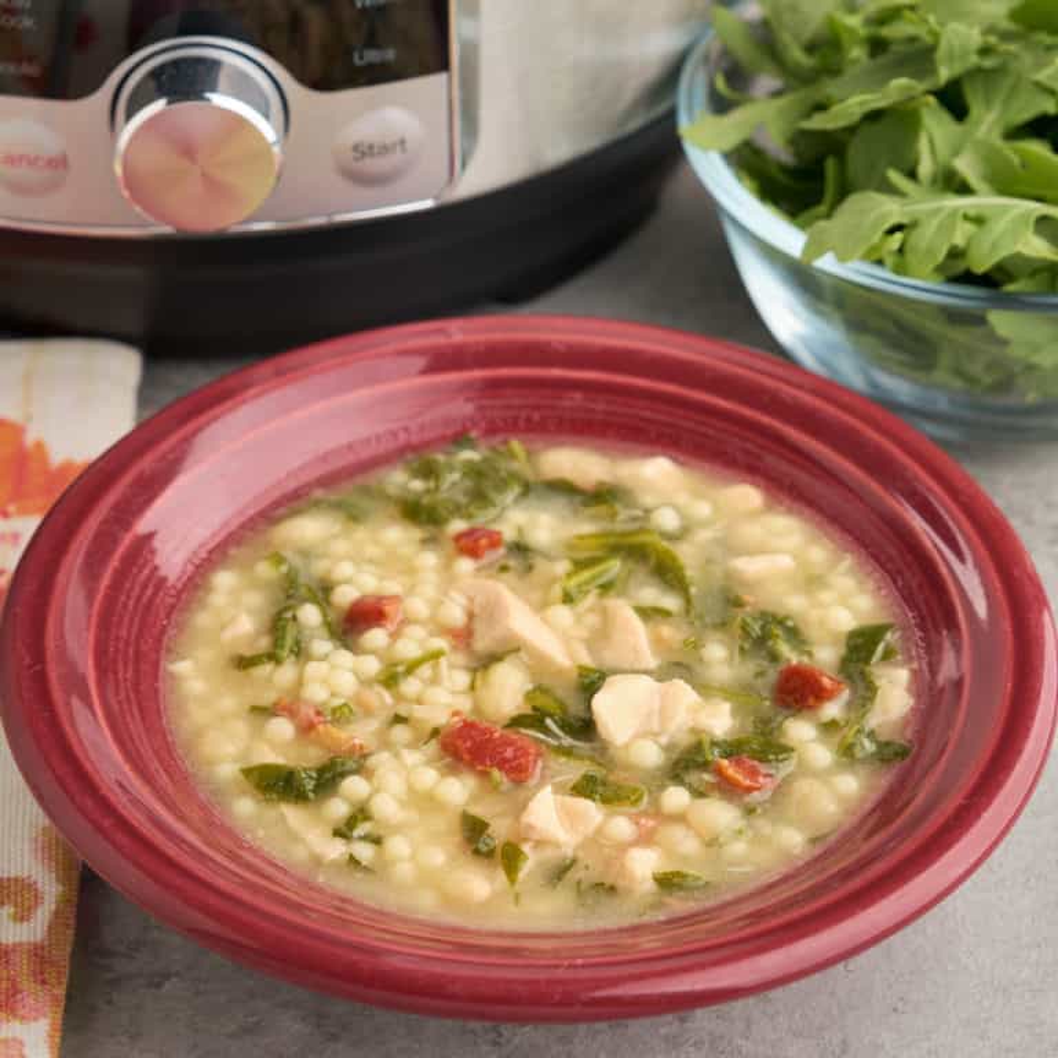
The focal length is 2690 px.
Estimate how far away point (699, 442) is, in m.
0.661
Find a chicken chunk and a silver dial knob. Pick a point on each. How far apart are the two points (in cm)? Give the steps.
Chicken chunk: pixel (642, 708), depth: about 57.9 cm
Silver dial knob: pixel (199, 137), depth: about 62.7 cm
Gap across the image: about 16.5 cm
Depth gap = 62.7 - 57.9 = 4.8 cm
Distance = sqrt(gap across the image^2 + depth gap^2) = sqrt(16.5^2 + 4.8^2) = 17.2 cm
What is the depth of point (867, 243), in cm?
64.8
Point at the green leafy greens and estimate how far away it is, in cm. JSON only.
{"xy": [462, 484], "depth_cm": 65.0}
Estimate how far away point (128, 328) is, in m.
0.723
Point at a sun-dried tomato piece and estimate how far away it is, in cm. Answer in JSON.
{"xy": [492, 750], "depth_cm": 57.0}
